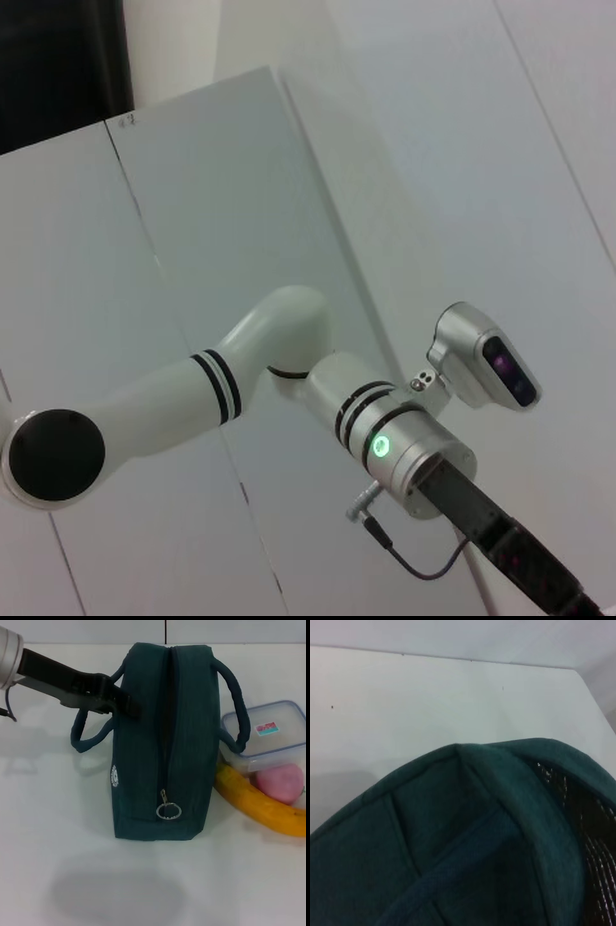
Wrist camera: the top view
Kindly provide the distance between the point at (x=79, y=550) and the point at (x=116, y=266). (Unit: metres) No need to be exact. 0.6
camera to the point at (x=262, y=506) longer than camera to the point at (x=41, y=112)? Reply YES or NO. NO
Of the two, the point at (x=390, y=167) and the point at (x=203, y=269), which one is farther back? point at (x=203, y=269)
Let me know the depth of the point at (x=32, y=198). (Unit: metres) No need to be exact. 1.5
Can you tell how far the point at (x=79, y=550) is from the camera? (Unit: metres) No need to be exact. 1.5
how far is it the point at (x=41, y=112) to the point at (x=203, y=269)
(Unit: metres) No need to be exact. 3.1
